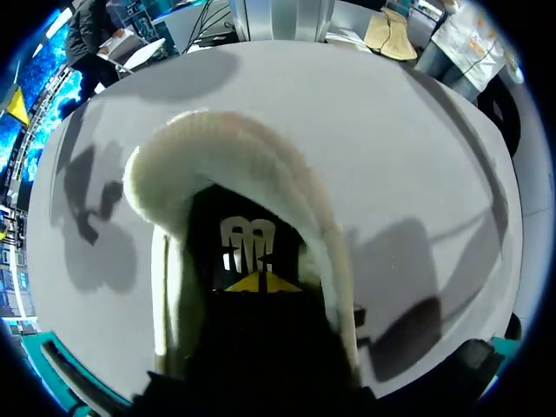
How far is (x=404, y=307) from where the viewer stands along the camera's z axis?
0.404 ft

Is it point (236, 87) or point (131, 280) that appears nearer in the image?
point (131, 280)

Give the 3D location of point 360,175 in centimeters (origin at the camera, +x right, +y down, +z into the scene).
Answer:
(8.0, -3.0, 15.1)

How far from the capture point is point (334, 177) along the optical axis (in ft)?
0.494

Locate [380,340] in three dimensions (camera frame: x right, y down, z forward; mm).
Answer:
(102, 127, 118)

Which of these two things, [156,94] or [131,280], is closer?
[131,280]

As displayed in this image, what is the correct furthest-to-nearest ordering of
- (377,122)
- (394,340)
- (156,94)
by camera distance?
(156,94) > (377,122) > (394,340)

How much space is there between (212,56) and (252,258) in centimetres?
28.9

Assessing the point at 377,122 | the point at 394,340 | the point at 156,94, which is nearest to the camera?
the point at 394,340

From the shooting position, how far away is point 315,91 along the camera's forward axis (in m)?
0.173

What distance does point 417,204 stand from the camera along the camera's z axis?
143mm

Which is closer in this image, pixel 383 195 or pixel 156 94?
pixel 383 195

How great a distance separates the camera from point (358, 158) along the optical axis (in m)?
0.154

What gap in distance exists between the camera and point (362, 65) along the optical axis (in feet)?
0.617

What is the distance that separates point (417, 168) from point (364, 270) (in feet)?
0.413

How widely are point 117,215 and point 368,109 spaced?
0.305 metres

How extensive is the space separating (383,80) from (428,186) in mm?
165

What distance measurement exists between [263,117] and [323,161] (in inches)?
2.85

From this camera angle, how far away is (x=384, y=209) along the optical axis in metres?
0.144

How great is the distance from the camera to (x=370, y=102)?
17.0 centimetres

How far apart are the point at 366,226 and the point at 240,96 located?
0.182m

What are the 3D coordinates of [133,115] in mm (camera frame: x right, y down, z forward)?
(-195, -129, 178)

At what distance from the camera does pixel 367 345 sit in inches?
4.63
